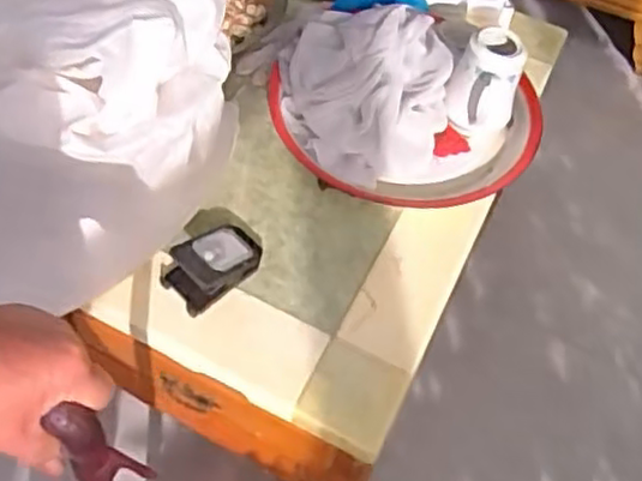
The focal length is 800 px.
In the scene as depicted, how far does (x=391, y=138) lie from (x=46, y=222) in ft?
1.521

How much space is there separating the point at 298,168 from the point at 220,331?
0.817 feet

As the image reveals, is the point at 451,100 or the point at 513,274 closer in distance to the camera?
the point at 451,100

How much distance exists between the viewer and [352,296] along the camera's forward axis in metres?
0.985

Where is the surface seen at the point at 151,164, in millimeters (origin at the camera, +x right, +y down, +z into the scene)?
(-168, -77, 797)

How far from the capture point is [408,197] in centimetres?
106.8

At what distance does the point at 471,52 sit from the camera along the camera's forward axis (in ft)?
3.468

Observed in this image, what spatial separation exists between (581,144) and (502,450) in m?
0.728

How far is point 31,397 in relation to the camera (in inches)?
18.63

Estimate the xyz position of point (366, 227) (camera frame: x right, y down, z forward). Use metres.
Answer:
(0.059, -0.020, 1.040)

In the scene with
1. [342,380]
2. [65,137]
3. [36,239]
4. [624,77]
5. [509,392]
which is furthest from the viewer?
[624,77]

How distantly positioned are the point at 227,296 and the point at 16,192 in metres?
0.295

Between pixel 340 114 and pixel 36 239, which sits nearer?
pixel 36 239

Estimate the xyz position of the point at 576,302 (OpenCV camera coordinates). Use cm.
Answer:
(47.7, 11.1, 152.3)

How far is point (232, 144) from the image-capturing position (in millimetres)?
1081

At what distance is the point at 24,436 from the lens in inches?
19.02

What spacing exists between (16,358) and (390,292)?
1.937ft

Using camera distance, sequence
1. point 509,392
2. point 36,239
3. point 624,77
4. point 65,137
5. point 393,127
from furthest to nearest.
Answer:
1. point 624,77
2. point 509,392
3. point 393,127
4. point 36,239
5. point 65,137

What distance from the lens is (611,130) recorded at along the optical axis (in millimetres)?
1826

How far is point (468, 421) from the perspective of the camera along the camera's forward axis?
1.423 meters

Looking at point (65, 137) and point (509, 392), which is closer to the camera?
point (65, 137)

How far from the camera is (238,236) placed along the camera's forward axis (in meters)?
0.994

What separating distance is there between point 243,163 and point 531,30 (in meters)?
0.538
